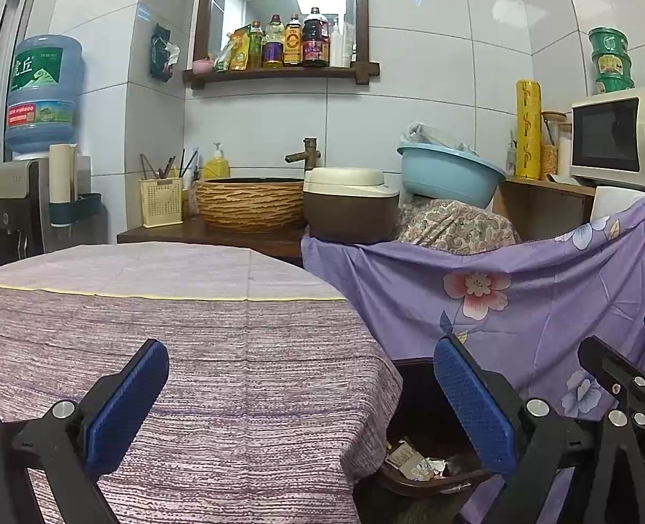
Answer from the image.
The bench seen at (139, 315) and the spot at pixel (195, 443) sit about 0.250 m from each other.
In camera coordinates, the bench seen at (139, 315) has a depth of 0.401 m.
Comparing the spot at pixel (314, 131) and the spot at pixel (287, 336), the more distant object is the spot at pixel (314, 131).
